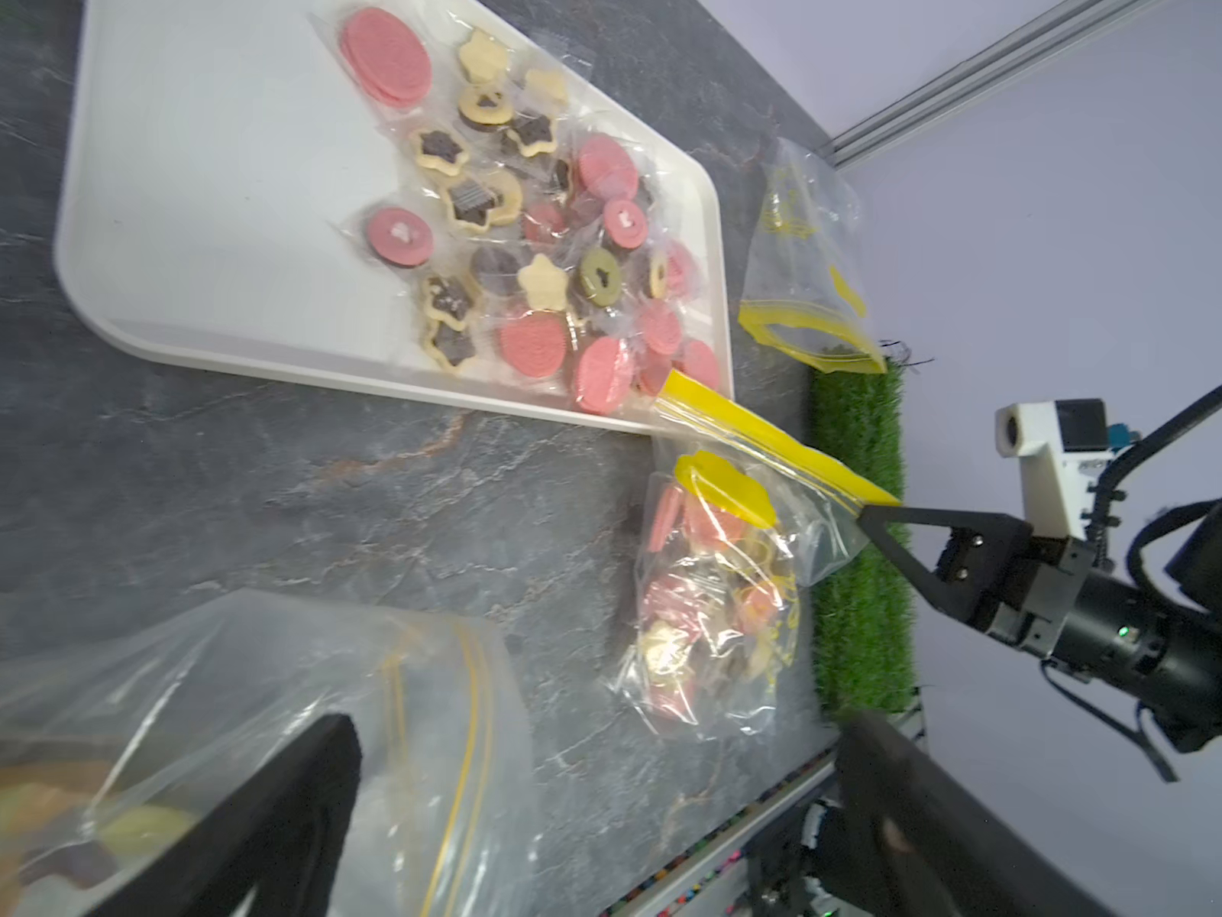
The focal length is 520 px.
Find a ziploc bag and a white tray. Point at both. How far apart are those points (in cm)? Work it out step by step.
Ziploc bag: at (756, 504), depth ≈ 32.8 cm
White tray: at (226, 154), depth ≈ 22.0 cm
Offset in the image plane ≈ 30.2 cm
Depth offset = 32.8 - 22.0 = 10.8 cm
Straight-line distance = √(offset in the image plane² + depth offset²) = √(30.2² + 10.8²) = 32.1 cm
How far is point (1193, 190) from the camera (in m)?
0.52
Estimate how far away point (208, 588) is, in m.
0.20
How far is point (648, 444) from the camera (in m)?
0.38
